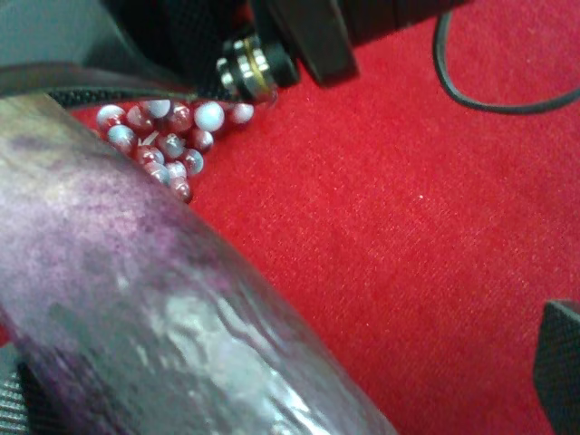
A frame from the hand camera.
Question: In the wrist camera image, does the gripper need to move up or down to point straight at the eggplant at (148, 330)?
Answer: It's up.

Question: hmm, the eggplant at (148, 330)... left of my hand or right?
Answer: Pretty sure it's left.

